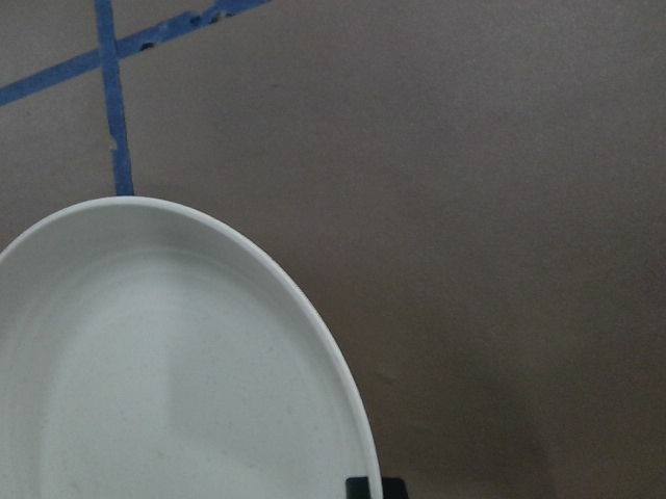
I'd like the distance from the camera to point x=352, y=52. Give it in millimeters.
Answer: 193 millimeters
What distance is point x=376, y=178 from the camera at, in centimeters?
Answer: 18.6 centimeters
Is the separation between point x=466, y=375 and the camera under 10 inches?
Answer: Yes
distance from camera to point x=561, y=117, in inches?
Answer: 6.6 inches
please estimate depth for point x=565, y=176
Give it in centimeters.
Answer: 16.6 centimeters
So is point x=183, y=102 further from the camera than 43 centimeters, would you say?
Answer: No
